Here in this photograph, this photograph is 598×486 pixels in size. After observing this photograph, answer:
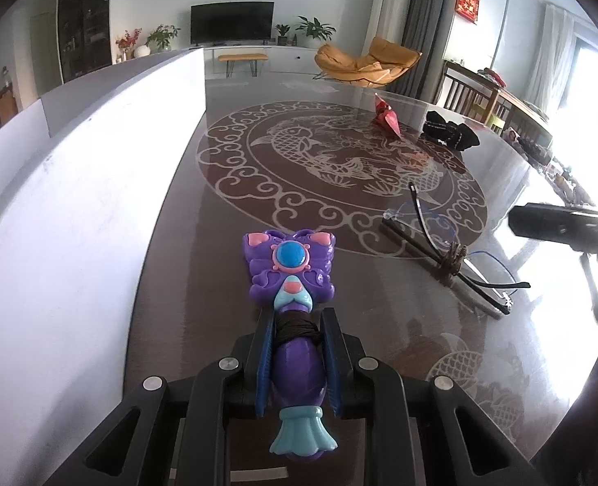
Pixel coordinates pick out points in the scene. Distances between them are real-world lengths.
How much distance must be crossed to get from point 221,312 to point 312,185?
0.133 metres

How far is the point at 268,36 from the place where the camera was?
80.32 inches

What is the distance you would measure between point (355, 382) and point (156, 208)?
0.569 feet

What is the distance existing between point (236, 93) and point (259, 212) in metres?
0.331

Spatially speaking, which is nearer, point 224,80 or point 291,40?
point 224,80

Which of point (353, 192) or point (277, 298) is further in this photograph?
point (353, 192)

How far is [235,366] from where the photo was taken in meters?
0.074

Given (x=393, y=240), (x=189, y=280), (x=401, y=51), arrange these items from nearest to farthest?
1. (x=189, y=280)
2. (x=393, y=240)
3. (x=401, y=51)

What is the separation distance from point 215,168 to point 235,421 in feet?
0.666

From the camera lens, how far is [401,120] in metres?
0.394

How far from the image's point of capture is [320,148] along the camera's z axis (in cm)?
26.4

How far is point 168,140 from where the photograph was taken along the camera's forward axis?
0.596ft

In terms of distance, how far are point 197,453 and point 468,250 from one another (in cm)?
23.4

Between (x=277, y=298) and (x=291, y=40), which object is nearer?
(x=277, y=298)

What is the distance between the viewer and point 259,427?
9.5cm

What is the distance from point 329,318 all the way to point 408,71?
111.39 inches

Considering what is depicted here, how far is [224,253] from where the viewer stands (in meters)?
0.158

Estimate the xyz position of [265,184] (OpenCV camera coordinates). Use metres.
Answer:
(-0.028, -0.049, 0.209)

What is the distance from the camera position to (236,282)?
5.70 inches

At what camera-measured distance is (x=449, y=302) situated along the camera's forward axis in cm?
15.2

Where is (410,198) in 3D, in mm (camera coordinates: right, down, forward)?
(108, -44, 226)

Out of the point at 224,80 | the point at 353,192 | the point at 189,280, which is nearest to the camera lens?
the point at 189,280

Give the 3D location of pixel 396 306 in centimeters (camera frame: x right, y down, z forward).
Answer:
(6.1, 3.9, 14.6)
